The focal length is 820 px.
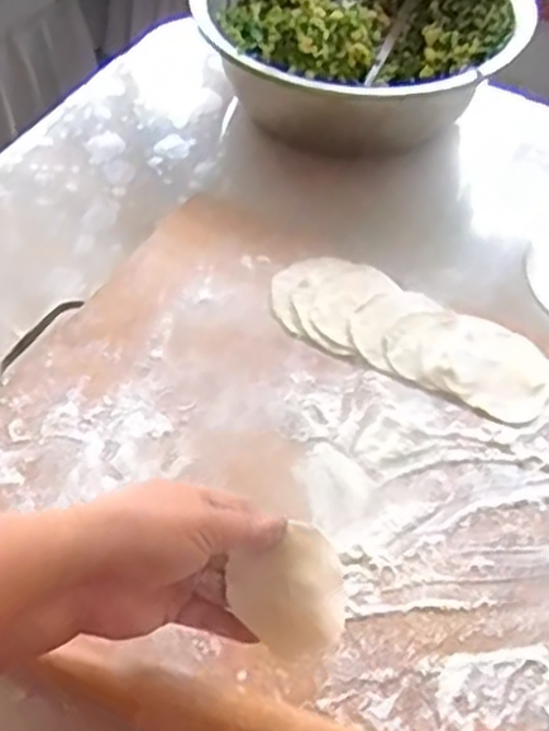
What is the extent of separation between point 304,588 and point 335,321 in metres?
0.222

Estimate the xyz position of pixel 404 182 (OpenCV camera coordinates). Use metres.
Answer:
(0.107, -0.150, 0.693)

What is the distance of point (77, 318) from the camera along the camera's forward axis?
0.563 meters

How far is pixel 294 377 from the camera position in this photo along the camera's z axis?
1.758ft

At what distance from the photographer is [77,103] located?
2.444 ft

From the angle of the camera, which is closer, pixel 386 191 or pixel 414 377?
pixel 414 377

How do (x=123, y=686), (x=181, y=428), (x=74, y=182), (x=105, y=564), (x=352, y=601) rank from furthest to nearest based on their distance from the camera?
(x=74, y=182), (x=181, y=428), (x=352, y=601), (x=123, y=686), (x=105, y=564)

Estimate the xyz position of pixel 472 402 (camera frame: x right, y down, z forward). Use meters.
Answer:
(0.127, 0.024, 0.530)

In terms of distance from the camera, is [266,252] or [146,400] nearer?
[146,400]

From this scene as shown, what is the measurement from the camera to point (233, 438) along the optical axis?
1.658ft

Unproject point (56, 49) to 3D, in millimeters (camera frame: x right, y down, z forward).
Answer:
(-327, -470, 1245)

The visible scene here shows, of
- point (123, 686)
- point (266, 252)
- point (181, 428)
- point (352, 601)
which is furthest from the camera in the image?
point (266, 252)

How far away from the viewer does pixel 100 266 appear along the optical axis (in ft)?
2.066

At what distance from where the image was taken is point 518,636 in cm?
43.2

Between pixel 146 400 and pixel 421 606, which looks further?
pixel 146 400

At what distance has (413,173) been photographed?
700mm

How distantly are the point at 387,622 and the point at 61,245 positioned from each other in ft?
1.247

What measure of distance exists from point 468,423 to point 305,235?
0.656 ft

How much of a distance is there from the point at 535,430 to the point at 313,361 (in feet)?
0.486

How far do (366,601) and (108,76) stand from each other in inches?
21.41

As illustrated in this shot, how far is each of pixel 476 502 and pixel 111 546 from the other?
0.238 m

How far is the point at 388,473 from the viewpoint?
0.494 m

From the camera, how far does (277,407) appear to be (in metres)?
0.520
